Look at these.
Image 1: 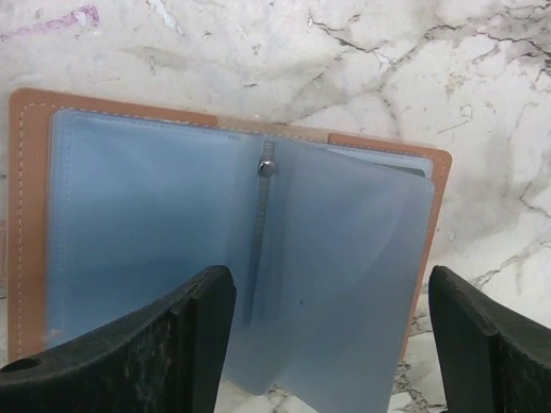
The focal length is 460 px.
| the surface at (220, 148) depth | 158 mm |
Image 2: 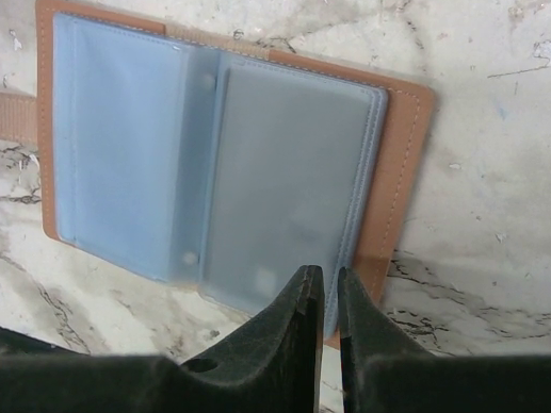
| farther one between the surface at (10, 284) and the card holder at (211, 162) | the surface at (10, 284) |
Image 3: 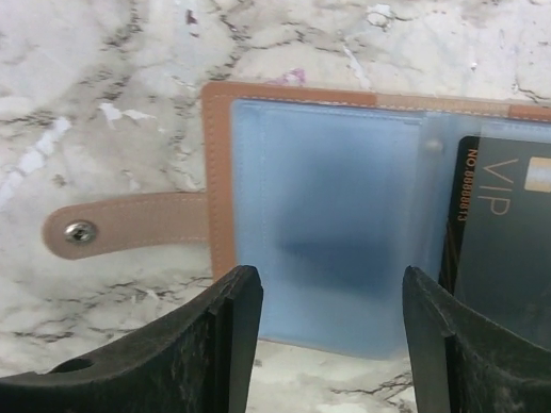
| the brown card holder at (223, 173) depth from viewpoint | 175 mm |
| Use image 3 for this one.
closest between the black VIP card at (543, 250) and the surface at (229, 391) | the surface at (229, 391) |
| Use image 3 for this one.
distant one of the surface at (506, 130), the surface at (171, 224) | the surface at (171, 224) |
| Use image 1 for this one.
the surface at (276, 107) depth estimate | 171 mm |
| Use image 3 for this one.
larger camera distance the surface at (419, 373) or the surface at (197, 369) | the surface at (419, 373) |
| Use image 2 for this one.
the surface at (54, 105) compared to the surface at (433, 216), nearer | the surface at (433, 216) |
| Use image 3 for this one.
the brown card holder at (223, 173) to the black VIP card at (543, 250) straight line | 119 mm |
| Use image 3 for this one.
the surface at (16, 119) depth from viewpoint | 189 mm |
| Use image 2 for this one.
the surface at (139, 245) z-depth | 200 mm |
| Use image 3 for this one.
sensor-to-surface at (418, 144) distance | 151 mm |
